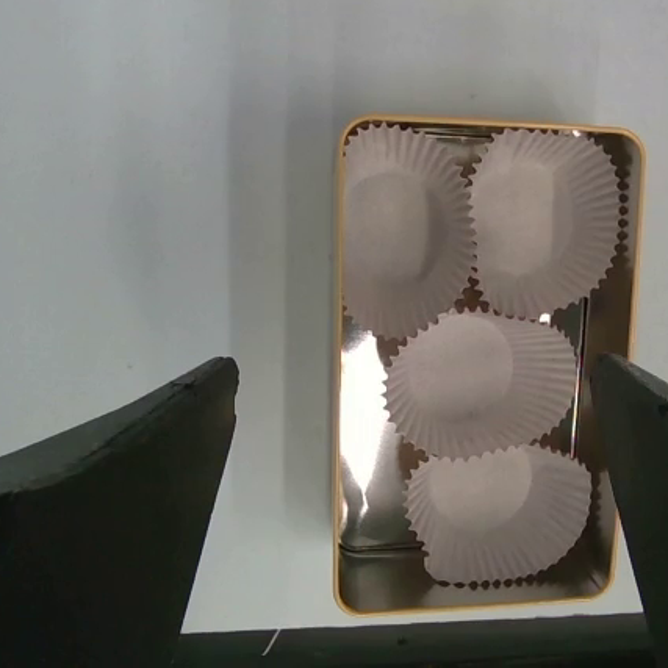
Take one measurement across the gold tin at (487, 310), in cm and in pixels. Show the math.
True size ≈ 19.5 cm
Edges: (480, 607), (492, 121)
Size in the image = √((492 − 480)² + (607 − 121)²) = 486 px
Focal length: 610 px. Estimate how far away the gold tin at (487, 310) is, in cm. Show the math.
Depth = focal length × true size / size in the image = 610 × 19.5 / 486 = 24.5 cm
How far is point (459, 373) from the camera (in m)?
0.261
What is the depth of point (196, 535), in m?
0.122
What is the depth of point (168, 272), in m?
0.255
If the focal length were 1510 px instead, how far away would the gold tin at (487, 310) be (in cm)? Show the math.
Depth = focal length × true size / size in the image = 1510 × 19.5 / 486 = 60.6 cm
